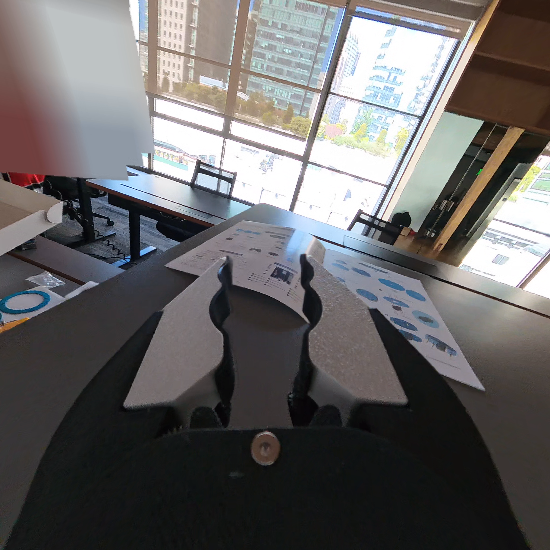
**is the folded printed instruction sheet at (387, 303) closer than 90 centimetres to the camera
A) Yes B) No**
A) Yes

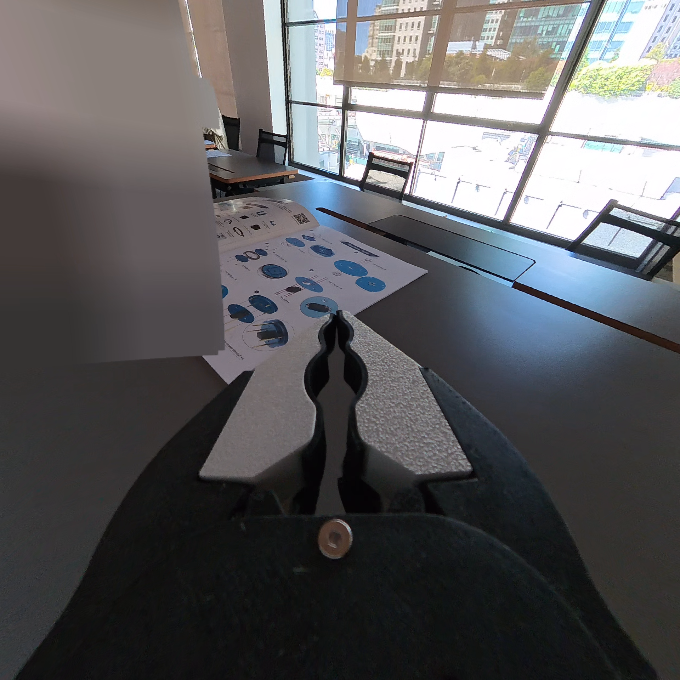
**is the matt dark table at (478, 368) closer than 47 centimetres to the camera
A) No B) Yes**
B) Yes

